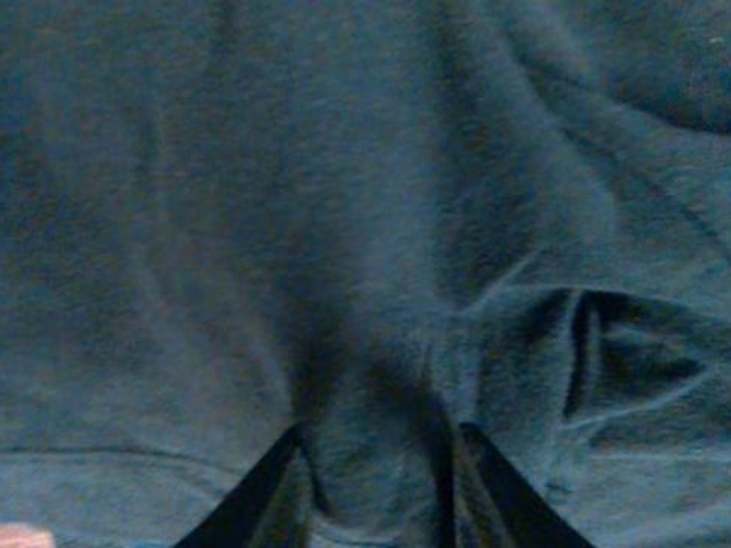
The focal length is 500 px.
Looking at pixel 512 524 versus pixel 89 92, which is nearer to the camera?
pixel 512 524

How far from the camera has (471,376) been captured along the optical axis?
10.5 centimetres

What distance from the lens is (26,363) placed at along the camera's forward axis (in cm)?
11.7

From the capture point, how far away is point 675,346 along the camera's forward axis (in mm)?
105

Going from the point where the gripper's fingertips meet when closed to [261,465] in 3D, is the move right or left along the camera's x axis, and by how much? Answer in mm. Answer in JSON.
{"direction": "left", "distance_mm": 19}

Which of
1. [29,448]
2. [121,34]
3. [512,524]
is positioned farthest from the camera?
[29,448]

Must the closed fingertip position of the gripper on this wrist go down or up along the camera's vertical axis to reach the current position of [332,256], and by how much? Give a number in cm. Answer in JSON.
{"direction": "up", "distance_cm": 3.8}

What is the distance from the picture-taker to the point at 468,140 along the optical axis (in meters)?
0.097

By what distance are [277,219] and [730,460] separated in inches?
4.68

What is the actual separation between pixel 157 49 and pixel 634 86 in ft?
0.305

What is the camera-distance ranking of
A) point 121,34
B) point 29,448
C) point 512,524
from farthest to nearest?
point 29,448, point 121,34, point 512,524

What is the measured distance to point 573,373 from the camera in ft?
0.349

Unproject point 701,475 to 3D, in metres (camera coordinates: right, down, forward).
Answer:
(0.082, 0.049, 0.116)

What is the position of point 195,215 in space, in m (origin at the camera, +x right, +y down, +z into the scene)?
(-0.036, -0.012, 0.106)

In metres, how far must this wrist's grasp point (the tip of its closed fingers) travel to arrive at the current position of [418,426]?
0.011

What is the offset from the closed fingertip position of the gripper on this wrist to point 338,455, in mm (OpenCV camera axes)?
(-9, 4, 9)

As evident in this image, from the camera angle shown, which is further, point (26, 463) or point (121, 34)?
point (26, 463)

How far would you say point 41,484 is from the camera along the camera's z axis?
126 millimetres

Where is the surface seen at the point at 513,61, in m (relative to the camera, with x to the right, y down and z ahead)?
(0.028, -0.040, 0.093)

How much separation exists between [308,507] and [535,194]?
76mm

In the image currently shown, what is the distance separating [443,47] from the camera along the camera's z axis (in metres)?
0.093

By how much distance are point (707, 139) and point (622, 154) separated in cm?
1.6

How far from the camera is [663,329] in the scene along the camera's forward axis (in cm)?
10.5

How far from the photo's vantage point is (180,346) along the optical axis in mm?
114

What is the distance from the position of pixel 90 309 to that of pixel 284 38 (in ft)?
0.241

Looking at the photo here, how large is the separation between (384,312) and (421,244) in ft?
0.052

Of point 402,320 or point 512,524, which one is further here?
point 402,320
